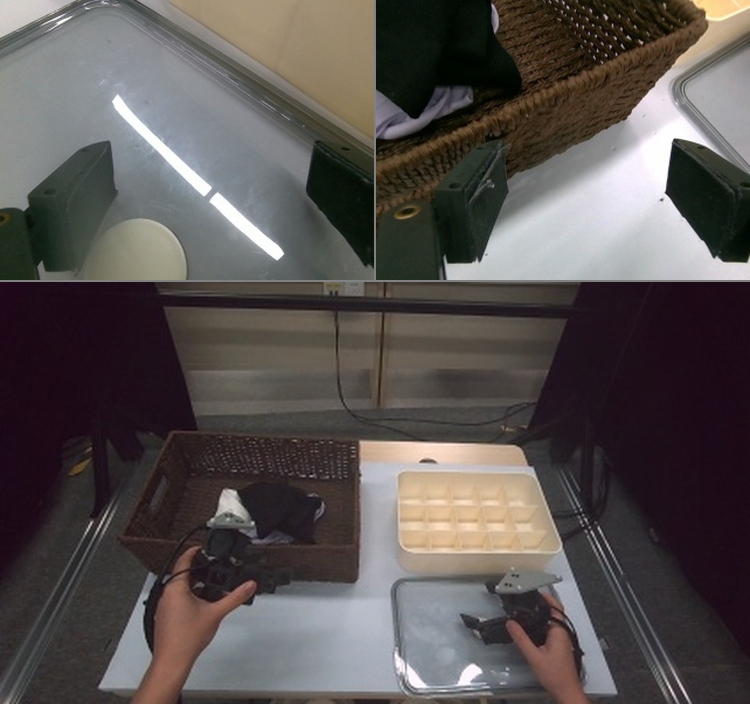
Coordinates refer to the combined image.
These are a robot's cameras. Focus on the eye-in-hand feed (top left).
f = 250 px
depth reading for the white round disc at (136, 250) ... 9 cm
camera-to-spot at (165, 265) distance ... 9 cm
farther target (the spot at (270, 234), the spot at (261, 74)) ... The spot at (261, 74)
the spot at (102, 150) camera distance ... 8 cm
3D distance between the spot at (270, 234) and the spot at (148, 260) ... 5 cm
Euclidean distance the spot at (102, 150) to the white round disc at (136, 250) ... 4 cm
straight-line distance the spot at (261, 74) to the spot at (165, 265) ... 10 cm
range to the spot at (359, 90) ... 10 cm
